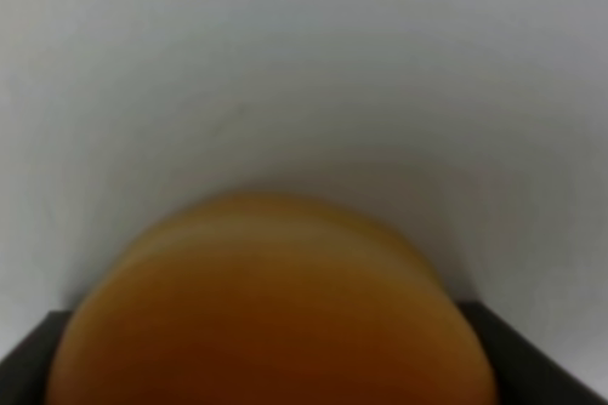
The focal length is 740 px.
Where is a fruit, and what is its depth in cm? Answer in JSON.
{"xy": [267, 351], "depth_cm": 8.8}
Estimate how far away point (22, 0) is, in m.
0.105
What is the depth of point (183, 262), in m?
0.096
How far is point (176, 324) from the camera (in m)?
0.090
